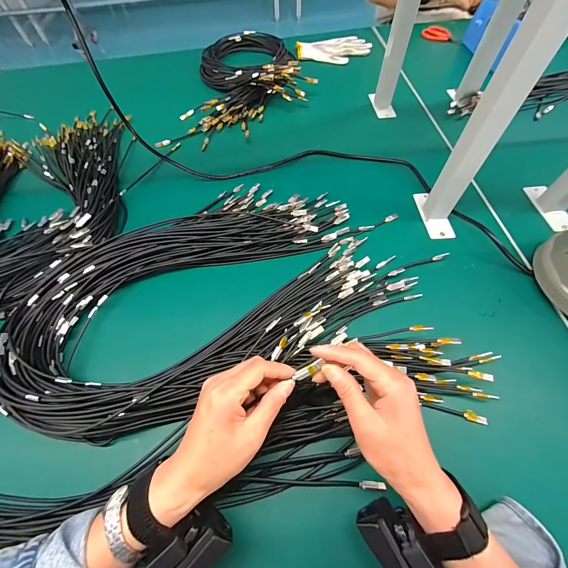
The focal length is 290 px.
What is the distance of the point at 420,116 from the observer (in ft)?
2.030

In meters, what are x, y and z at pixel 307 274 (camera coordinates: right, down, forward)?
(0.034, -0.014, 0.419)

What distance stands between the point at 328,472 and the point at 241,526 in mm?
103

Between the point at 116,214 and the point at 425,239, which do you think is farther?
the point at 116,214

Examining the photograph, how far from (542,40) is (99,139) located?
0.755 meters

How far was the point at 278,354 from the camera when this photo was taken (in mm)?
332

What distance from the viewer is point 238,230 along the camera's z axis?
0.455 metres

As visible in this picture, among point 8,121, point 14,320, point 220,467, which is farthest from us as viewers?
point 8,121

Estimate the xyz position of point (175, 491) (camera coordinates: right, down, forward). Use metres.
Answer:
(-0.083, 0.159, 0.223)

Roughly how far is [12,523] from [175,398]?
184mm

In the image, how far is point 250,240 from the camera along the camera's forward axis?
1.489ft

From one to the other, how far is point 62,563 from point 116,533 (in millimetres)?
40

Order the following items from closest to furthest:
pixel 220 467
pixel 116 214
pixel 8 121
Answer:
pixel 220 467, pixel 116 214, pixel 8 121

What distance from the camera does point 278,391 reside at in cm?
25.2

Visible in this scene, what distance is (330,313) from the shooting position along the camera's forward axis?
0.386 metres

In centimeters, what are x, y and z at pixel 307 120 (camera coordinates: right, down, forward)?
(5.3, -36.8, 63.6)

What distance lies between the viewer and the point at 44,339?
1.214ft

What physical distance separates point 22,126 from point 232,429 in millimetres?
903

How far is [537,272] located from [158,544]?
0.530 meters

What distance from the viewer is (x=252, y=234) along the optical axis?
45.7 centimetres

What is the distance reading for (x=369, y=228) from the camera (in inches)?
18.22

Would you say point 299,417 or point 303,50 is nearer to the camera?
point 299,417

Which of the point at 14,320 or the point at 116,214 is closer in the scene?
the point at 14,320
